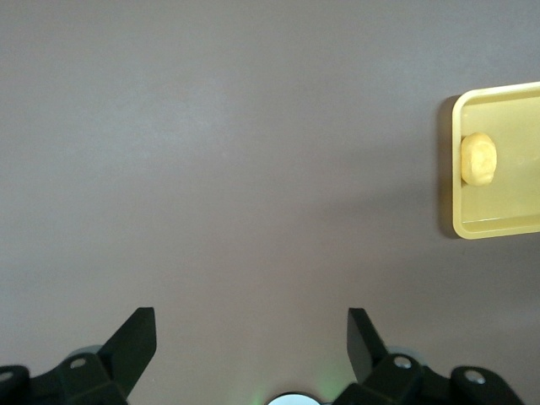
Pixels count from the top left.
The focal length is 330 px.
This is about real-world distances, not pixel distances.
How far is point <142, 338> to point <354, 337>?
3.5 in
Distance from point <74, 108> to point <71, 168>?
4.4 in
For this image, determine the depth of point <160, 391>.
27.9 in
How far is point <213, 78> to point <267, 49>?
4.2 in
Give the depth of point <213, 78> relative to the camera.
22.5 in
What's the z-distance of point <74, 108> from the camera?
23.2 in
Which is farther away in this picture, point <142, 338> or point <267, 49>?
Point <267, 49>
